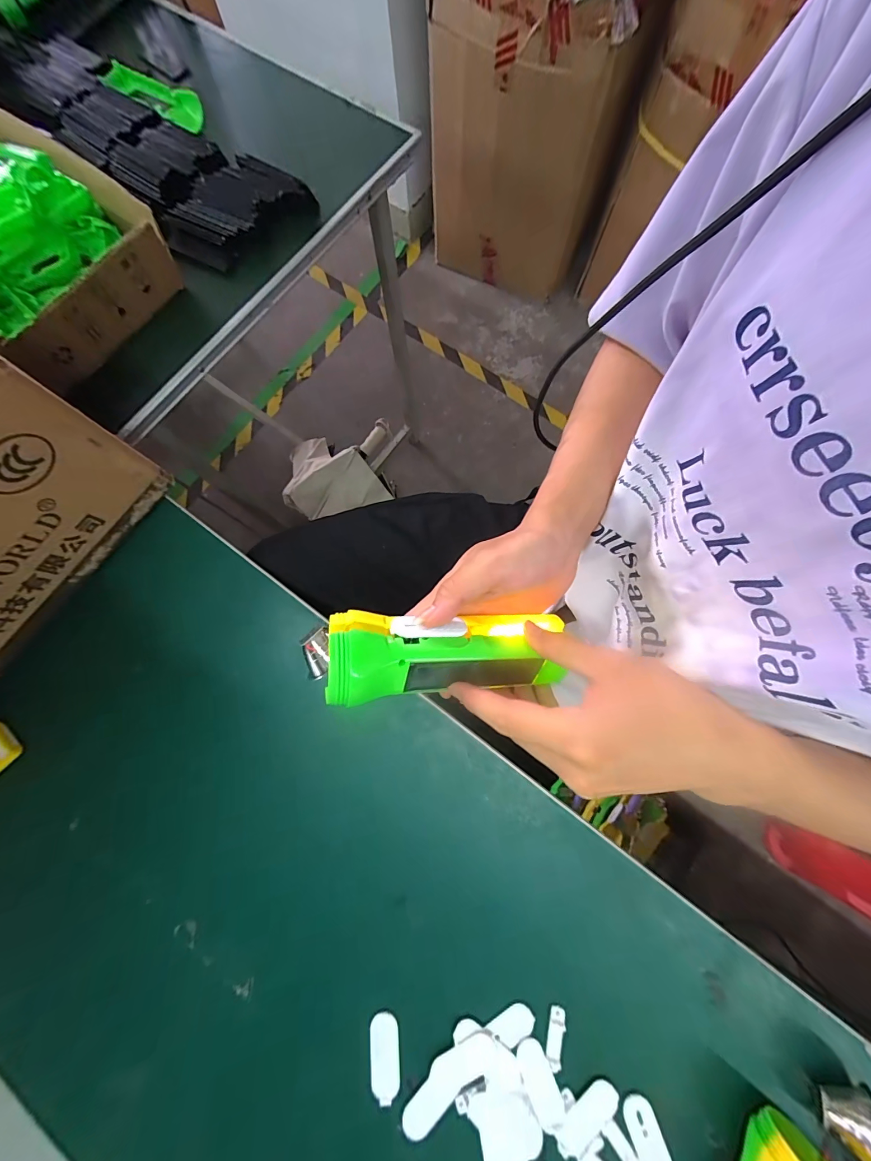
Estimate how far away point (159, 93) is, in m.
0.484
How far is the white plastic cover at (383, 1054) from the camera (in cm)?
27.1
